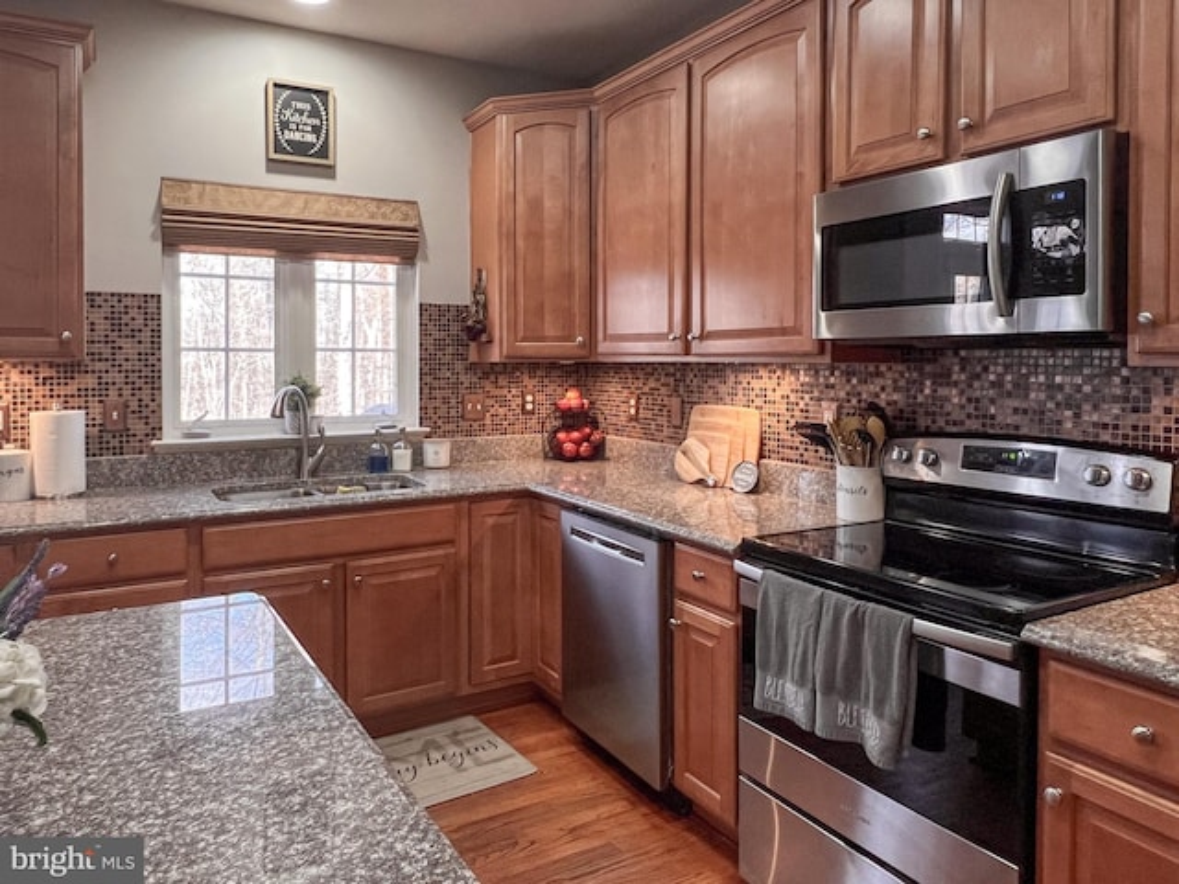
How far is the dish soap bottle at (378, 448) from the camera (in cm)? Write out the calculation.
Opposite edges: (378, 428), (378, 474)
Physical size ≈ 18.7 cm
Apparent size = 474 - 428 = 46 px
Focal length ≈ 860 px
Distance = focal length * physical size / apparent size = 860 * 18.7 / 46 = 349.6 cm
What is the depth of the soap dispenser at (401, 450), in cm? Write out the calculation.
Opposite edges: (402, 427), (402, 473)
Physical size ≈ 18.6 cm
Apparent size = 473 - 427 = 46 px
Distance = focal length * physical size / apparent size = 860 * 18.6 / 46 = 347.7 cm
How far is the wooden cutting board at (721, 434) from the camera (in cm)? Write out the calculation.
Opposite edges: (724, 404), (724, 485)
Physical size ≈ 28.7 cm
Apparent size = 485 - 404 = 81 px
Distance = focal length * physical size / apparent size = 860 * 28.7 / 81 = 304.7 cm
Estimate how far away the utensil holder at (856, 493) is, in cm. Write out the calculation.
Opposite edges: (860, 466), (860, 523)
Physical size ≈ 16.2 cm
Apparent size = 523 - 466 = 57 px
Distance = focal length * physical size / apparent size = 860 * 16.2 / 57 = 244.4 cm
